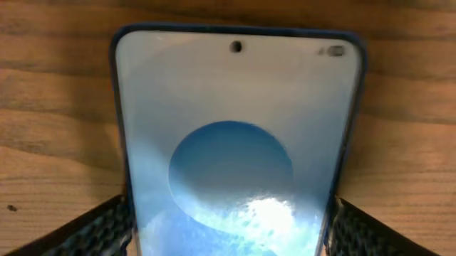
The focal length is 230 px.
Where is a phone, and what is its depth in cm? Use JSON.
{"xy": [238, 95], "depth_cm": 7.3}
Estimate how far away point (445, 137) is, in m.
0.083
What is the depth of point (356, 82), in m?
0.074
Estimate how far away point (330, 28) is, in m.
0.072
